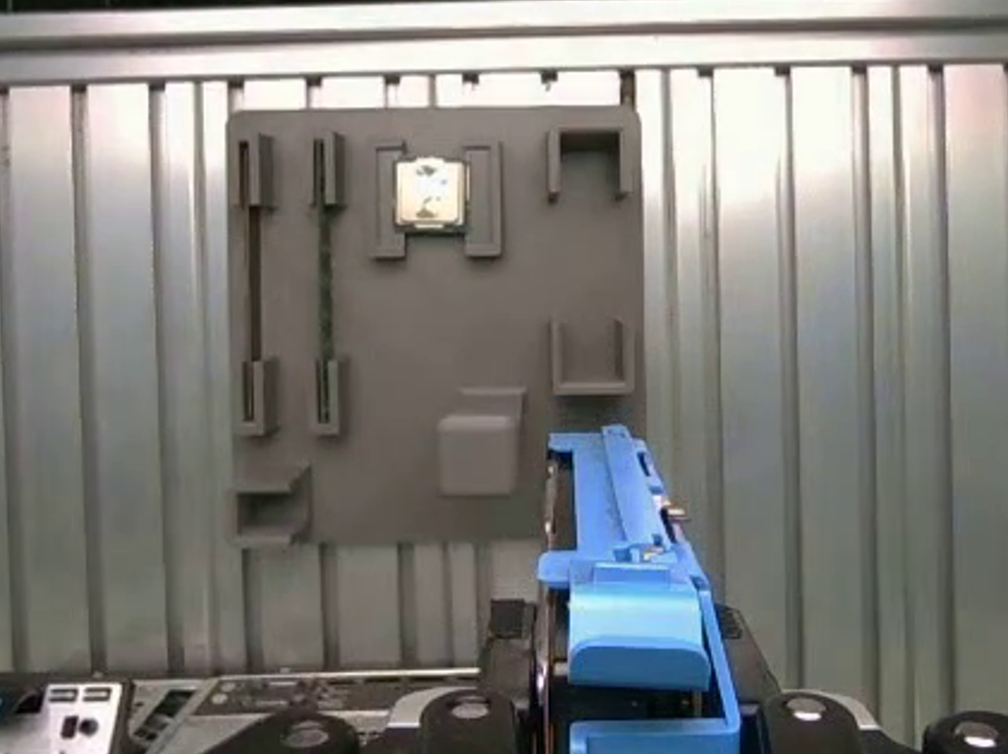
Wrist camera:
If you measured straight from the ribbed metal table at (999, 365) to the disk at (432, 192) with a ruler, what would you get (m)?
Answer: 0.301 m
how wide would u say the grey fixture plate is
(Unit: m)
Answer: 0.201 m
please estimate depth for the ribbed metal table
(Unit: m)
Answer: 0.484 m
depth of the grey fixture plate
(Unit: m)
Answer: 0.471 m
